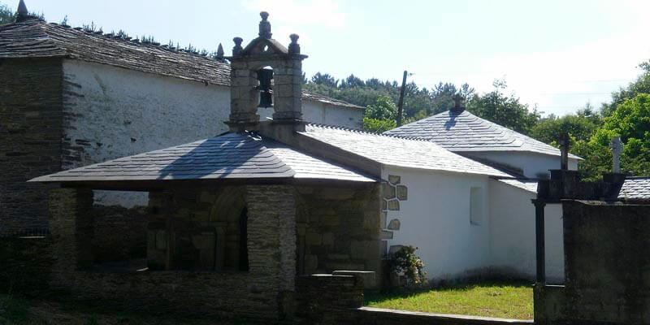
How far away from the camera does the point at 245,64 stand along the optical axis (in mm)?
17859

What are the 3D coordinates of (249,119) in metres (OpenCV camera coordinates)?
(-1.54, -0.87, 17.91)

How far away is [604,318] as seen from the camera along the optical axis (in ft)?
37.2

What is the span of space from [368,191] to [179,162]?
3.55 metres

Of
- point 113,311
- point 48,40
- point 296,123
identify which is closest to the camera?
point 113,311

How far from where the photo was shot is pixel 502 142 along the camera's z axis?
2402 cm

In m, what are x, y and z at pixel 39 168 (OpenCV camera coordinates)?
(-6.52, 0.14, 20.14)

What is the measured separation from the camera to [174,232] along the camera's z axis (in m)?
17.5

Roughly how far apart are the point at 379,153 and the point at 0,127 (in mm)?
9029

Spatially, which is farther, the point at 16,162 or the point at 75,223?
the point at 16,162

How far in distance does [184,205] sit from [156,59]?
302 inches

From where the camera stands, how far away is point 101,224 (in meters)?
21.0

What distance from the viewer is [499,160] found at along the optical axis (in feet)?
77.7

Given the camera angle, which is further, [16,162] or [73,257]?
[16,162]

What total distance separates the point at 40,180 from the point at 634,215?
33.2 ft

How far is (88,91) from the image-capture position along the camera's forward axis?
21.0m

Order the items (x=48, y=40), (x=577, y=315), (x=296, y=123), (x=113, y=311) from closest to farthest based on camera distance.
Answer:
(x=577, y=315)
(x=113, y=311)
(x=296, y=123)
(x=48, y=40)

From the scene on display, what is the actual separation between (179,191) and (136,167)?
170cm

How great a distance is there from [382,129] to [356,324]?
32588mm

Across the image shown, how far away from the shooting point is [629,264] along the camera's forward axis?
11.2m

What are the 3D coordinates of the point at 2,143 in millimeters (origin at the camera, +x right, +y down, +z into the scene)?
(-7453, -442, 20422)

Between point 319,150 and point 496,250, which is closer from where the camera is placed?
point 319,150

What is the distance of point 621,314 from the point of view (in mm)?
11242
